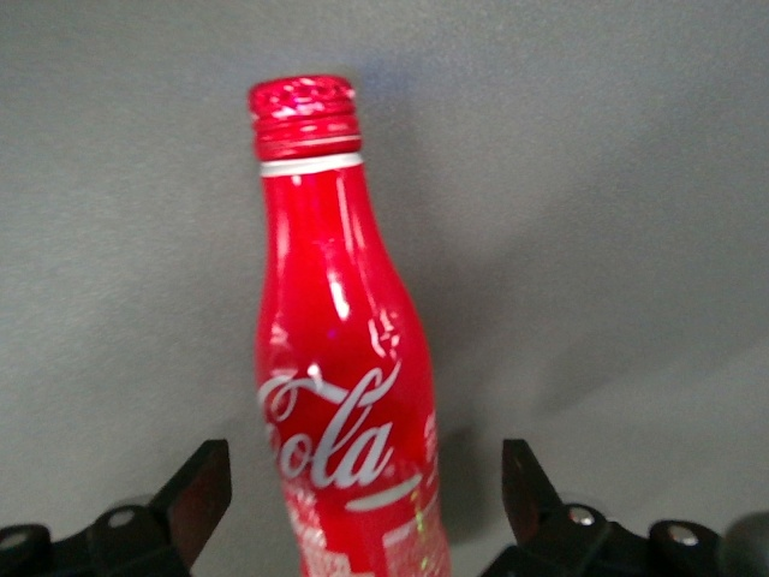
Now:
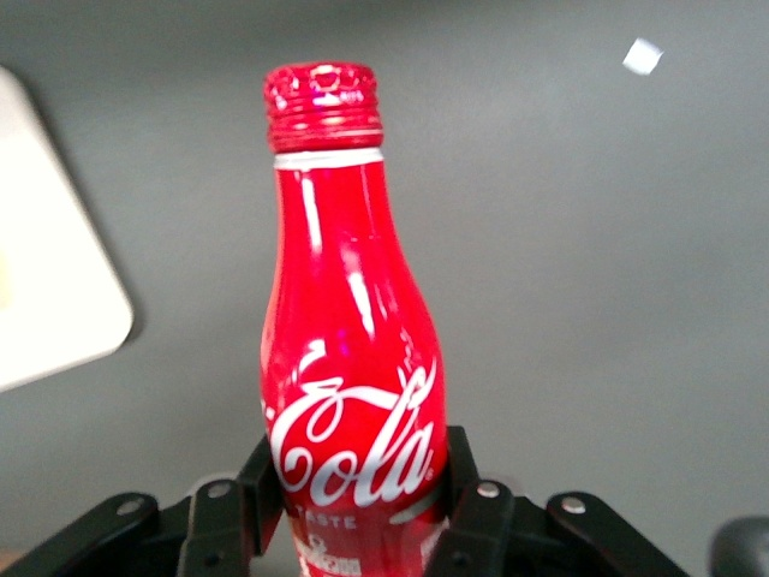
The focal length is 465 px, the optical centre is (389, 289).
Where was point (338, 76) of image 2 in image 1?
moved
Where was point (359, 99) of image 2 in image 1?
moved
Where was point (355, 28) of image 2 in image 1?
out of view
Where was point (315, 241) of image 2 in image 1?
moved
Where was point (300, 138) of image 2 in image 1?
moved
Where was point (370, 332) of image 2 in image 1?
moved
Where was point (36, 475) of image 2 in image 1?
out of view
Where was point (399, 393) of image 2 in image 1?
moved
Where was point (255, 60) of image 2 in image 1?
out of view
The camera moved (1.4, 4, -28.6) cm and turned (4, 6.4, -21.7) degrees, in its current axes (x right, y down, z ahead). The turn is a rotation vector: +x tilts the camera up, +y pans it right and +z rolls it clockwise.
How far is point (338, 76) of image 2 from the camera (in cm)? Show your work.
Same point in image 1: it moved, so can't triangulate
Depth by eye ≈ 10.6 cm
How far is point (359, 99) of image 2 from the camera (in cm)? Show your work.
Same point in image 1: it moved, so can't triangulate
Depth by eye ≈ 10.9 cm
